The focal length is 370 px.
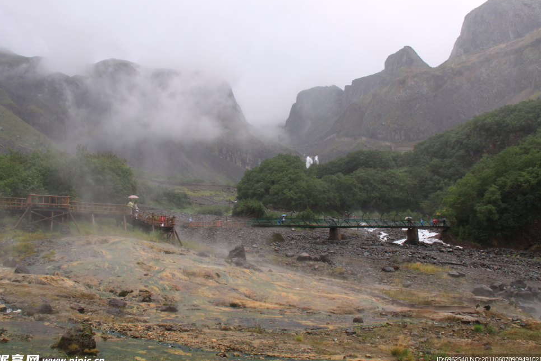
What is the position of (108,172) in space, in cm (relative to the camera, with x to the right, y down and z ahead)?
(-1846, -89, 4267)

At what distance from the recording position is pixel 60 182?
36441 millimetres

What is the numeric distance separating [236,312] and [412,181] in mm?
72951

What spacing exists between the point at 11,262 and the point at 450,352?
17493 millimetres

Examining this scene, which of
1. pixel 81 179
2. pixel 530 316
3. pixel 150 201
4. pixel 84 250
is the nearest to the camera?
pixel 530 316

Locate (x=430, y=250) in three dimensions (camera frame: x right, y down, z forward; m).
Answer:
(15.85, 6.97, 37.03)

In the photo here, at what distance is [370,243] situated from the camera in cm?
4126

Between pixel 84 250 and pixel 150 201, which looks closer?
pixel 84 250

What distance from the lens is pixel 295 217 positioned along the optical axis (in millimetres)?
56872

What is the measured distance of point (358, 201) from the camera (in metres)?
75.2

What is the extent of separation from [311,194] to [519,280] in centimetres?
4843

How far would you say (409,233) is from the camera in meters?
44.2

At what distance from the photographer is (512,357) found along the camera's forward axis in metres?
9.70

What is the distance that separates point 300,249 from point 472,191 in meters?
22.5

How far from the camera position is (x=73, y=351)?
24.5 feet

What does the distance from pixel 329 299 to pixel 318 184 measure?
5607cm

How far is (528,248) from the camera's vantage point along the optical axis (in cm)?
3634

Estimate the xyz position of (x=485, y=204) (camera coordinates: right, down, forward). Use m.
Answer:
(23.30, 2.57, 40.43)

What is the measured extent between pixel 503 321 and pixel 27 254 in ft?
72.2

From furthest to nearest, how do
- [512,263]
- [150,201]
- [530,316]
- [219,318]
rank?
[150,201]
[512,263]
[530,316]
[219,318]

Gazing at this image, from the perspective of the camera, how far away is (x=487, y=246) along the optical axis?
39385 mm

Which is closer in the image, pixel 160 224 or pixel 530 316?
pixel 530 316
